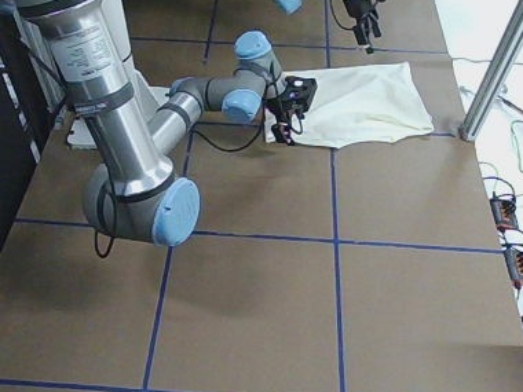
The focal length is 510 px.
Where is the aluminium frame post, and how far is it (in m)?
(511, 46), 1.189 m
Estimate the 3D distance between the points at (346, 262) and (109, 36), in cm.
74.2
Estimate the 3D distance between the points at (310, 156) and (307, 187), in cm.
12.0
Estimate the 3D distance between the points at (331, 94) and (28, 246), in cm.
96.2
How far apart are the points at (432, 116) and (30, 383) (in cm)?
127.5
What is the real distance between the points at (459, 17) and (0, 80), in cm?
169.9
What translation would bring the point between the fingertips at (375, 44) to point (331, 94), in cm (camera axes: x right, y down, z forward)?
-13.4, 15.1, -0.4
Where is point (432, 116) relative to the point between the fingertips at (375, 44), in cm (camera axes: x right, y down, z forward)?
15.7, 22.9, -4.8
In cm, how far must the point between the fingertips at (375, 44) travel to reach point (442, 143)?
37.5
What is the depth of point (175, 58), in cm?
165.5
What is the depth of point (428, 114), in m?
1.48
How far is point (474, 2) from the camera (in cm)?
205.7
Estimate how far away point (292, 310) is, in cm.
112.8
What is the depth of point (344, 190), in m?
1.33
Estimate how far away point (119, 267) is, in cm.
118.7
